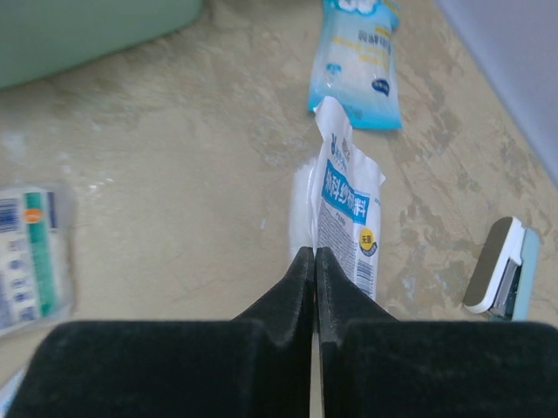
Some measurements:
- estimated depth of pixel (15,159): 27.2 centimeters
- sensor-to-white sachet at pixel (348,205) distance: 17.6 centimeters
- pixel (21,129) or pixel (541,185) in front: pixel (21,129)
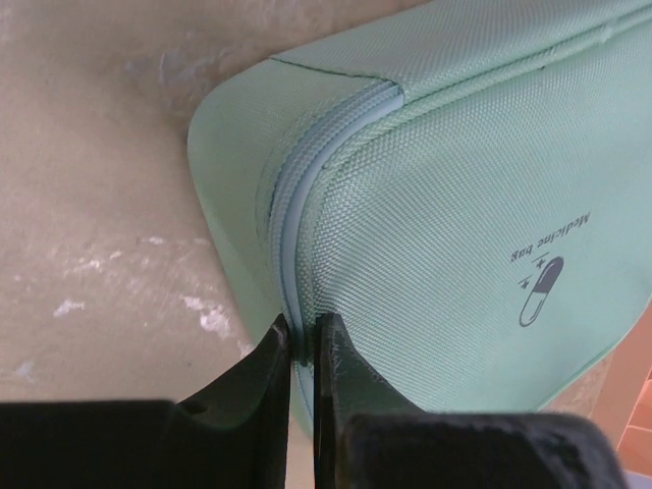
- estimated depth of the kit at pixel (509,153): 14.1 centimeters
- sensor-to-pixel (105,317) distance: 22.1 centimeters
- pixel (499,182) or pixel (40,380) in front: pixel (499,182)
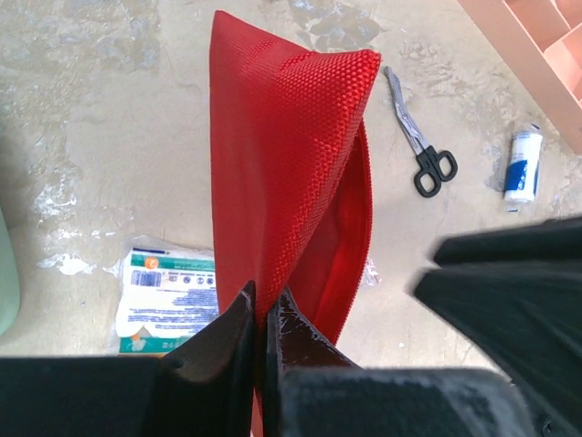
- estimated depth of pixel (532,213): 50.1 centimeters
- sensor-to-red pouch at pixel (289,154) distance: 10.0 centimeters
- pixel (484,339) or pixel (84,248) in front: pixel (484,339)
